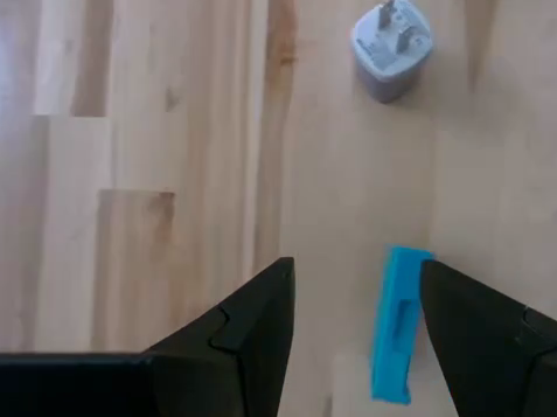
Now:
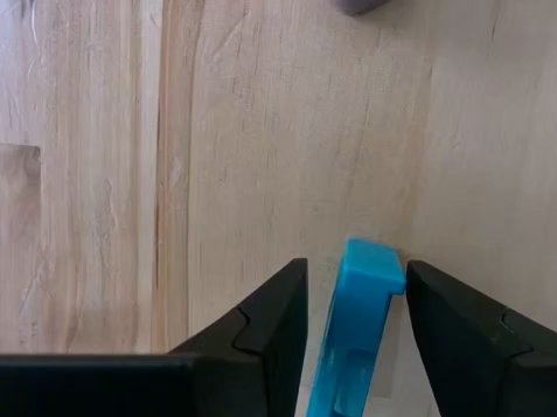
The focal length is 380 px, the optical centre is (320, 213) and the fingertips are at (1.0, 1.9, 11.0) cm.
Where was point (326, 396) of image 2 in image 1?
[388, 326]
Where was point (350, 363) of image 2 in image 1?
[401, 310]
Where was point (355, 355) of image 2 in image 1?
[403, 305]
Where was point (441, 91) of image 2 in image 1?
[443, 147]
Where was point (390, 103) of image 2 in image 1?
[410, 155]
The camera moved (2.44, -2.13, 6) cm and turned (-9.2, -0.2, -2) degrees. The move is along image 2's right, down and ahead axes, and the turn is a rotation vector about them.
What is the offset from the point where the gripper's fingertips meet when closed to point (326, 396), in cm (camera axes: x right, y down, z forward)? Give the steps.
In image 1: (388, 326)
Lens distortion: small
Corrected for the turn = (388, 326) rotated by (9.2, 0.2, 2) degrees = (384, 264)
Shift in y = 264 - 396 = -132 px
Pixels from centre = 264 - 213 = 51 px
Depth = (focal length · move down - pixels from centre · move ahead) / shift = (380 · (-2.13) - 51 · 6) / (-132) = (-809.4 - 306) / (-132) = -1115.4 / (-132) = 8.5 cm
Right of the camera = (x - centre x) · depth / focal length = (326 - 320) · 8.5 / 380 = 0.1 cm
Down from the camera = (y - centre y) · depth / focal length = (396 - 213) · 8.5 / 380 = 4.1 cm
From the fingertips = (right, down, depth) - fingertips = (0.1, 4.1, 8.5) - (1.0, 1.9, 11.0) = (-0.9, 2.2, -2.5) cm
Between the fingers? maybe
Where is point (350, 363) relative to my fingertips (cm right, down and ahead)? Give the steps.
In image 1: (401, 310)
Lens distortion: small
Corrected for the turn = (401, 310) rotated by (9.2, 0.2, 2) degrees = (398, 250)
Shift in y = 250 - 363 = -113 px
Pixels from centre = 250 - 213 = 37 px
Depth = (focal length · move down - pixels from centre · move ahead) / shift = (380 · (-2.13) - 37 · 6) / (-113) = (-809.4 - 222) / (-113) = -1031.4 / (-113) = 9.1 cm
Right of the camera = (x - centre x) · depth / focal length = (350 - 320) · 9.1 / 380 = 0.7 cm
Down from the camera = (y - centre y) · depth / focal length = (363 - 213) · 9.1 / 380 = 3.6 cm
From the fingertips = (right, down, depth) - fingertips = (0.7, 3.6, 9.1) - (1.0, 1.9, 11.0) = (-0.3, 1.7, -1.9) cm
Between the fingers? yes
